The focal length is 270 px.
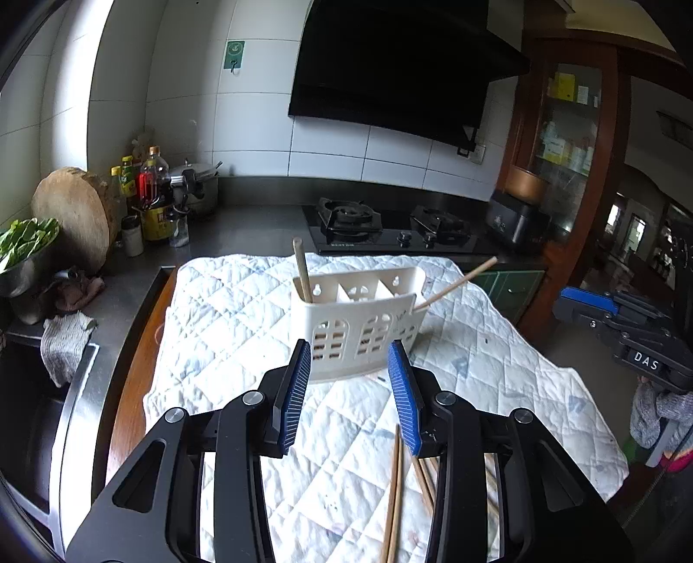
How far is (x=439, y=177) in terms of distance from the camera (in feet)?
4.09

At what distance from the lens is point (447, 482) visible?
4.8 cm

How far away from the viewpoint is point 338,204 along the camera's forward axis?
1015 millimetres

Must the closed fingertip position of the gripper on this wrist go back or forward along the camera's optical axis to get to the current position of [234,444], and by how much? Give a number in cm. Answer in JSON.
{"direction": "back", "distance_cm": 7.4}

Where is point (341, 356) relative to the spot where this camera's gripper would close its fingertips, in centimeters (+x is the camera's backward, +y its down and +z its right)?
(-21.4, 6.6, -1.0)

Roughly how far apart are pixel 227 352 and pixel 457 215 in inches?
53.13

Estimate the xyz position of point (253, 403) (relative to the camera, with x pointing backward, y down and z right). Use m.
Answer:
(-0.073, 0.038, -0.030)

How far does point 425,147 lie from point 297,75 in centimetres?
68.1

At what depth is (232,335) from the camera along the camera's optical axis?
0.41 m

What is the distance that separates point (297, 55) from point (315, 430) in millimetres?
1192

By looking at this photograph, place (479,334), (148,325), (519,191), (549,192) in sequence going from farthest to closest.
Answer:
(549,192) > (519,191) > (479,334) > (148,325)

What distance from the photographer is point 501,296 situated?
104.1 centimetres

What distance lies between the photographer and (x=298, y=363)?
101 millimetres

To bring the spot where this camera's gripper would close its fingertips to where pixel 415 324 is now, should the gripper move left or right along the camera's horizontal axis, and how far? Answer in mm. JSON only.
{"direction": "right", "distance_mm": 97}

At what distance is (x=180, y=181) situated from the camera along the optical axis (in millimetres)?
700

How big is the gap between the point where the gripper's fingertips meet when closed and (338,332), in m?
0.19

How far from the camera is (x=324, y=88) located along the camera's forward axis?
32.40 inches

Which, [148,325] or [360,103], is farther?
[360,103]

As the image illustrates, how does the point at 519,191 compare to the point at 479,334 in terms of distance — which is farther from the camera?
the point at 519,191

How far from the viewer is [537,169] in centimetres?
111.7

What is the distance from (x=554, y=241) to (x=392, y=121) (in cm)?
97.3

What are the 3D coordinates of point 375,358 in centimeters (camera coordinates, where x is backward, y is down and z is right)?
(-37.9, 11.4, 3.8)

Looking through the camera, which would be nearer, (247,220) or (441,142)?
(247,220)

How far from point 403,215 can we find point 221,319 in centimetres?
97.8

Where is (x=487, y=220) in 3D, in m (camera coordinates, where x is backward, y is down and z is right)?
(-1.154, -0.291, 0.672)

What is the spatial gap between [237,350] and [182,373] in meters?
0.10

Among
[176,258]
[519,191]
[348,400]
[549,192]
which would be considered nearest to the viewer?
[348,400]
